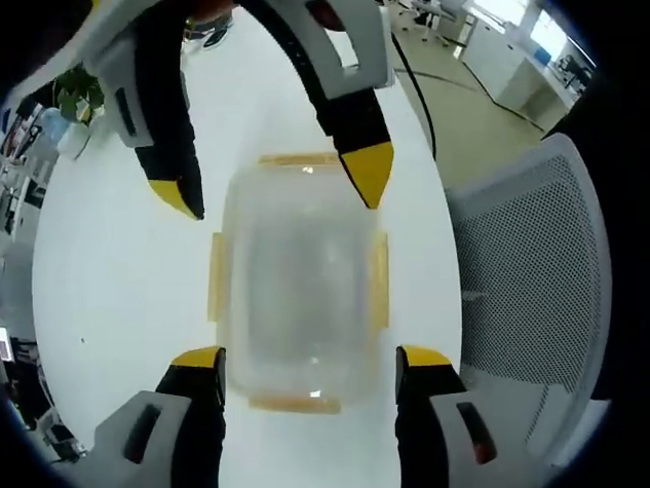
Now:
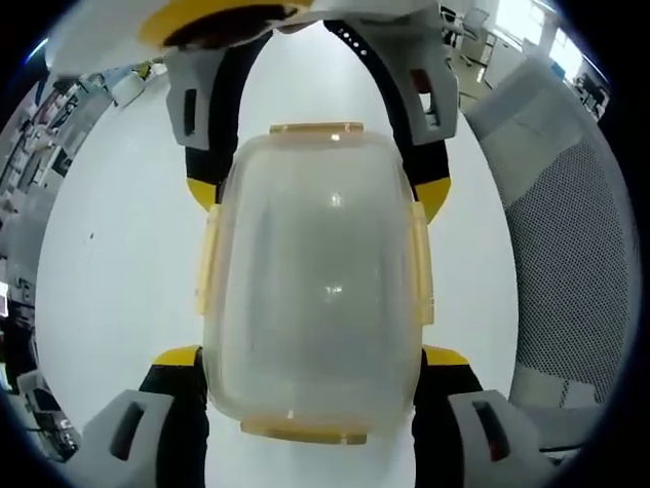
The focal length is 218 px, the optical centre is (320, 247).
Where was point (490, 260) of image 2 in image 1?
hidden
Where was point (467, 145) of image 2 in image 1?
[439, 256]
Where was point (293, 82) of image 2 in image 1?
[225, 167]
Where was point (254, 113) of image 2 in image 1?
[187, 231]
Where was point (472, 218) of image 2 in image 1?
hidden
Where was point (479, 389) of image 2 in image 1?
on the gripper
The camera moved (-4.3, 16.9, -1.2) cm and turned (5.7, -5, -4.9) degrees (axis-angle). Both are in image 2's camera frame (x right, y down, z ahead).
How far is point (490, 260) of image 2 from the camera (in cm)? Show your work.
In image 1: hidden, so can't triangulate
Depth by eye ≈ 16.1 cm
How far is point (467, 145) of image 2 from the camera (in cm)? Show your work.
In image 1: (439, 256)
Lens distortion: too large to triangulate
Depth by eye ≈ 20.5 cm
